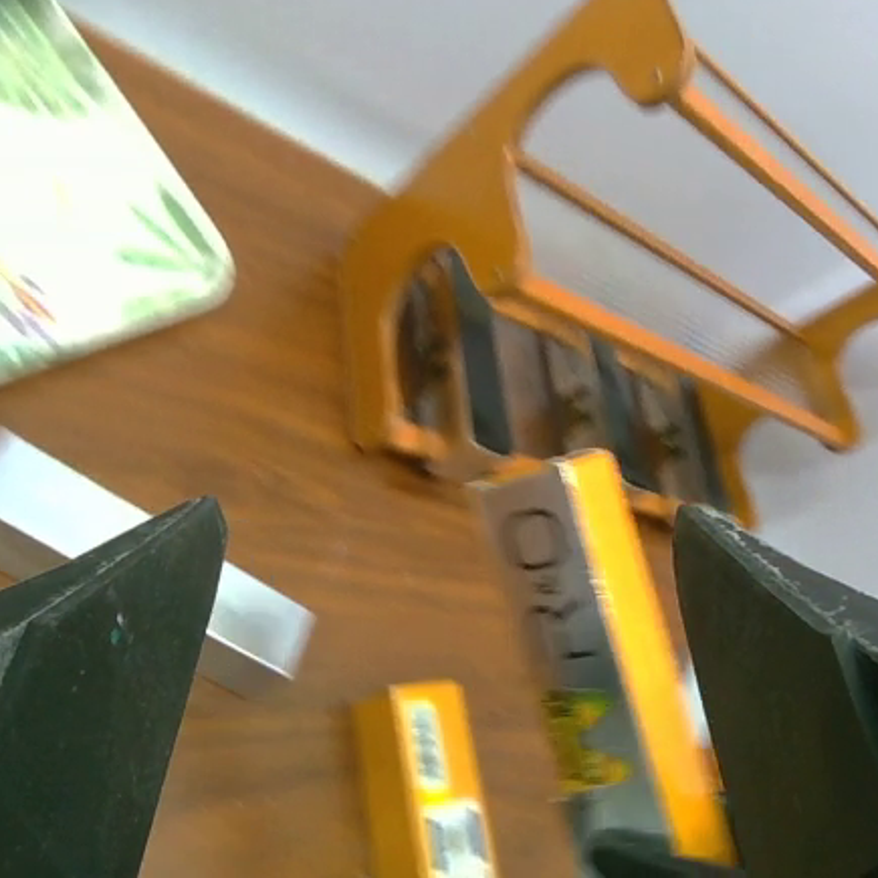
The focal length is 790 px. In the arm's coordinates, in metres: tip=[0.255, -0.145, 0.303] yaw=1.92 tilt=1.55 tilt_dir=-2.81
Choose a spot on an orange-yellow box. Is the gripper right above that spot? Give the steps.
Orange-yellow box: at (428, 828)
Where the gripper would land: (4, 809)
Error right in the image ≈ 0.190 m
Error up in the image ≈ 0.012 m, ignoring height (the point only appears below the landing spot because of the viewpoint)
Image right, in the arm's axes = (cos(yaw), sin(yaw)) = (cos(1.92), sin(1.92)) = (-0.342, 0.940)
Image up, in the arm's axes = (-sin(yaw), cos(yaw)) = (-0.940, -0.342)
Move = error right * image right + error up * image up = 0.190 * (-0.342, 0.940) + 0.012 * (-0.940, -0.342) = (-0.076, 0.174) m
Goal = tip + move = (0.255, -0.145) + (-0.076, 0.174) = (0.179, 0.029) m
Distance to move = sqrt((-0.076)^2 + 0.174^2) = 0.190 m
Lined up (within 0.02 m)? 0.190 >= 0.02, so no
